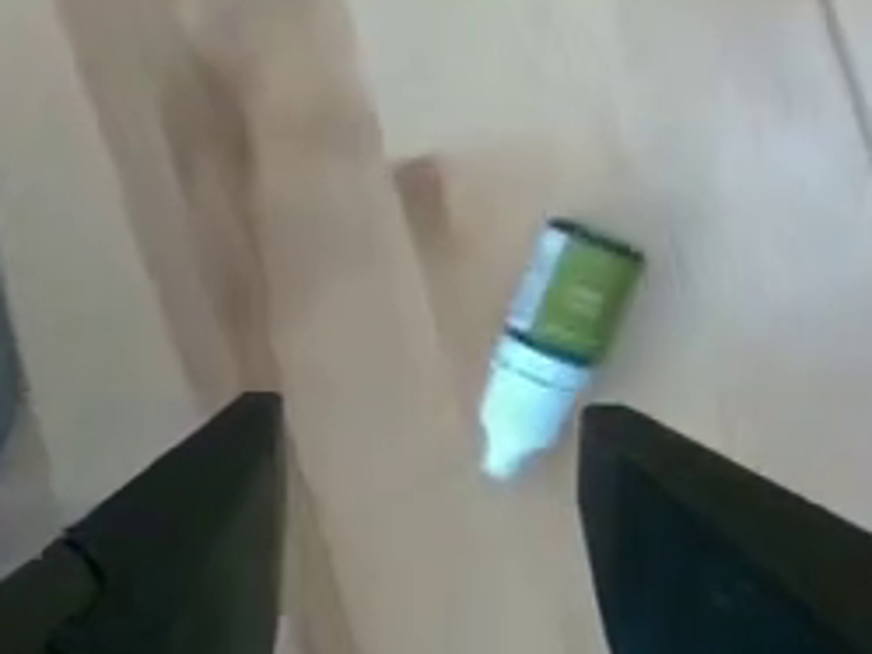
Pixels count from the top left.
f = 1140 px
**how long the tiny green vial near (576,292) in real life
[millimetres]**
49 mm

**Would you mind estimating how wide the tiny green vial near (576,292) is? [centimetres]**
1.6 cm

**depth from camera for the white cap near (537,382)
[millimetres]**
204 mm

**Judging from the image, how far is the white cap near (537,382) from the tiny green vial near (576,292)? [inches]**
0.7 in

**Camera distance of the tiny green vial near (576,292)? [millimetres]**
201 mm

